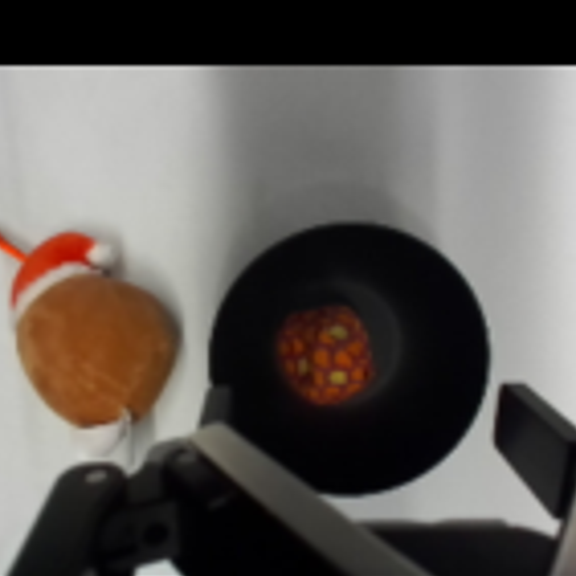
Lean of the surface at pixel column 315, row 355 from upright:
88 deg
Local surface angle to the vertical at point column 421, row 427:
34 deg
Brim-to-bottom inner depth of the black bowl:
0.054 m
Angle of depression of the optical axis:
85 deg
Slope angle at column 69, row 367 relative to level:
9 deg
